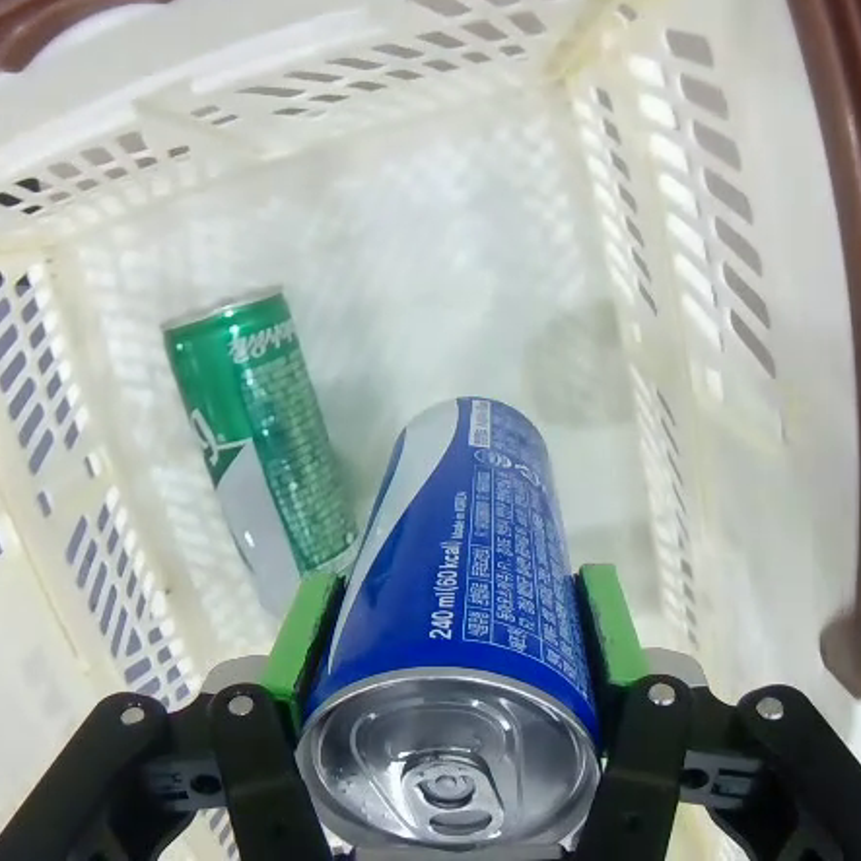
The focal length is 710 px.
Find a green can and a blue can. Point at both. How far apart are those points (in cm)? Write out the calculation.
Green can: at (238, 360), depth ~ 24.9 cm
Blue can: at (449, 735), depth ~ 9.9 cm
Offset across the image ~ 9.5 cm
Depth offset = 24.9 - 9.9 = 15.0 cm
Total distance = sqrt(offset across the image**2 + depth offset**2) = sqrt(9.5**2 + 15.0**2) = 17.8 cm
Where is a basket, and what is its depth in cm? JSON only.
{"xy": [584, 175], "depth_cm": 27.0}
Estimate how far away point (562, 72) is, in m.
0.239
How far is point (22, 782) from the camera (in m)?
0.184
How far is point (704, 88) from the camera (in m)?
0.128
